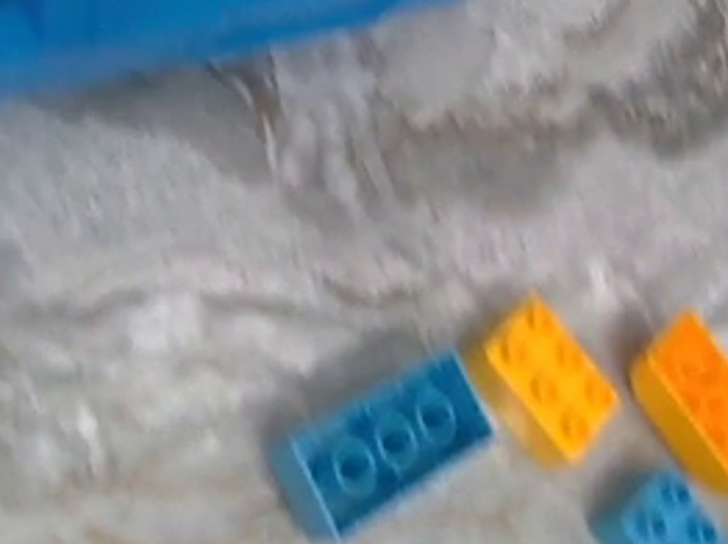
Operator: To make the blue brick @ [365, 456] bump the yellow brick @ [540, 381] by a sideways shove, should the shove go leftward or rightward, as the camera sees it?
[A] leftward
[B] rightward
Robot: [B] rightward
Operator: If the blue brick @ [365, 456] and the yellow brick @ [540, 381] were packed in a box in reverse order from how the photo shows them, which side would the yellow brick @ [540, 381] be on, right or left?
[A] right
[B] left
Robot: [B] left
